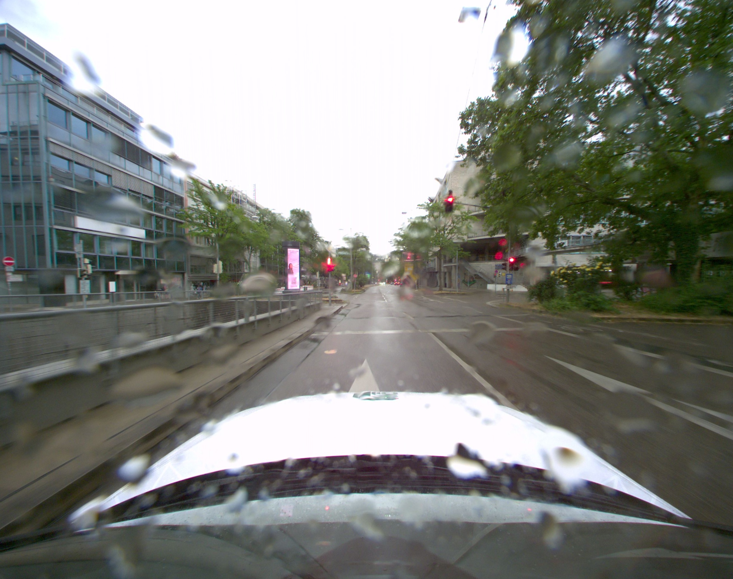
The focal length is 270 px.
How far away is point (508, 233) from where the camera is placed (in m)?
18.9

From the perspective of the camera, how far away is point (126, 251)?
26208 millimetres

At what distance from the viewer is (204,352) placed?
5225 millimetres

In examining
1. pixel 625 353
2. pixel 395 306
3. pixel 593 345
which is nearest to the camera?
pixel 625 353

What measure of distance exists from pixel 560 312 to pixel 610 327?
3380 millimetres

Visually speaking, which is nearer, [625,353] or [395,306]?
[625,353]

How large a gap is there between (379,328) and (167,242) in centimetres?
3274

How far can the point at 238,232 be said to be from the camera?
32842mm

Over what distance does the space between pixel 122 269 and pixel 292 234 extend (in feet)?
121

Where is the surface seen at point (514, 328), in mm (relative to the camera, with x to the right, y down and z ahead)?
(4630, 1304, 8878)

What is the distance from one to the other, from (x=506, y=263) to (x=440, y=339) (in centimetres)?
4155

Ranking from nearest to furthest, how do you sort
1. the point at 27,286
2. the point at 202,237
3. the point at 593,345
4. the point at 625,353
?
the point at 625,353
the point at 593,345
the point at 27,286
the point at 202,237

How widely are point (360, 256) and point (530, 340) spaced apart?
164 ft

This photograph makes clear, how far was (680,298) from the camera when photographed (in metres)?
10.5

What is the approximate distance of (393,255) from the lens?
5444cm

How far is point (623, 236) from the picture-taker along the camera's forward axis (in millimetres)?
18667

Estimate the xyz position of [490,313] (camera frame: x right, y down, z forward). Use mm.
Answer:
(5895, 1237, 13623)

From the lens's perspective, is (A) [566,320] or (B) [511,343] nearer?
(B) [511,343]

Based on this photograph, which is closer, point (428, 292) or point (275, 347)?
point (275, 347)

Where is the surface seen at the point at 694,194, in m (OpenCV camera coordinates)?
(14.72, -4.23, 12.51)

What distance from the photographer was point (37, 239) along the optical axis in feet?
64.9

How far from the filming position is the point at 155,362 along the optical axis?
4030 mm

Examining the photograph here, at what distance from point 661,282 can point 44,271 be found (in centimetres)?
4487
